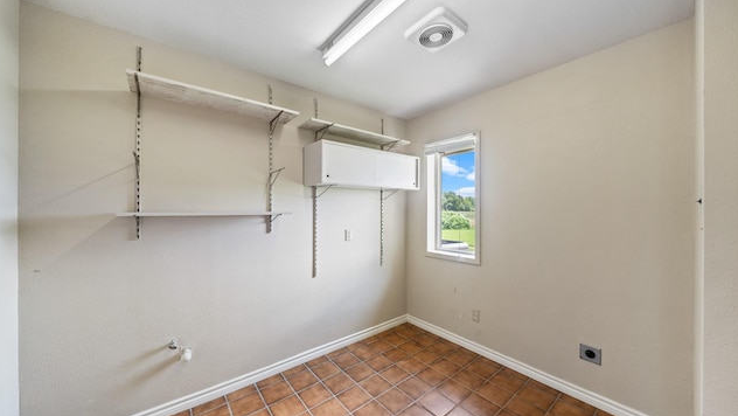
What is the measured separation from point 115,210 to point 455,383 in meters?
2.66

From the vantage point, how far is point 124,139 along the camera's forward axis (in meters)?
1.68

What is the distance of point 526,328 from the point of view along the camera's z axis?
2259 mm

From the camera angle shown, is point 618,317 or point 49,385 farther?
point 618,317

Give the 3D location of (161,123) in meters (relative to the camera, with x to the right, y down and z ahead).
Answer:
(-1.36, -0.56, 1.79)

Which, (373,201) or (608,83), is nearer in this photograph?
(608,83)

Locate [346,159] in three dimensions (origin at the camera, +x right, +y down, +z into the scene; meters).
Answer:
(-0.20, -0.42, 2.36)

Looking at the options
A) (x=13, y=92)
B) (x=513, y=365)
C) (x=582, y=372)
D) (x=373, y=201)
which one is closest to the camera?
(x=13, y=92)

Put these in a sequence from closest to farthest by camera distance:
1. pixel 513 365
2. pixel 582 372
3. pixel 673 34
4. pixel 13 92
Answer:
pixel 13 92, pixel 673 34, pixel 582 372, pixel 513 365

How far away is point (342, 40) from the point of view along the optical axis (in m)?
1.66

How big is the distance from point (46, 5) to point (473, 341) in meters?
3.82

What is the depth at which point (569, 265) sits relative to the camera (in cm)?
203

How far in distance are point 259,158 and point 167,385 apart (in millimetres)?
1687

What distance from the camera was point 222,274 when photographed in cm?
203

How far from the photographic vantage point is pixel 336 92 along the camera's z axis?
2576mm

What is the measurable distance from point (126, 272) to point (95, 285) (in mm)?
151

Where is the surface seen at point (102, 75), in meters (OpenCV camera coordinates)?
(-1.59, -0.79, 1.62)

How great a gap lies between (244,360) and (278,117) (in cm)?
192

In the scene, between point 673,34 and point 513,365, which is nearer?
point 673,34

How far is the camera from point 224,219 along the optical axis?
80.1 inches

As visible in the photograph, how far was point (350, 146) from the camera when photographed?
2.39 meters

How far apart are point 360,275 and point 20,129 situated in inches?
98.5

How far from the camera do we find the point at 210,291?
199cm
